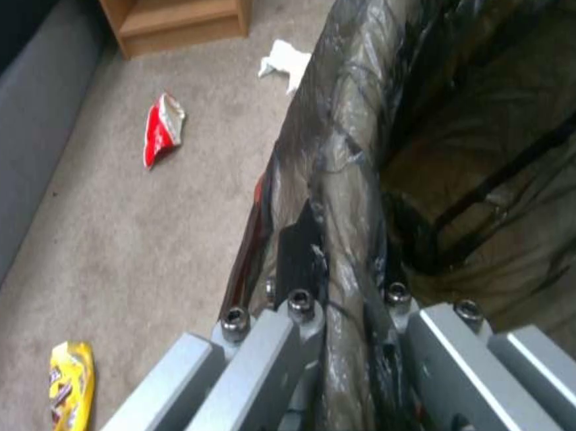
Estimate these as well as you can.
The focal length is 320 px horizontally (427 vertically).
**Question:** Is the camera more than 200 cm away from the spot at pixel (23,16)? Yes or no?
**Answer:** No

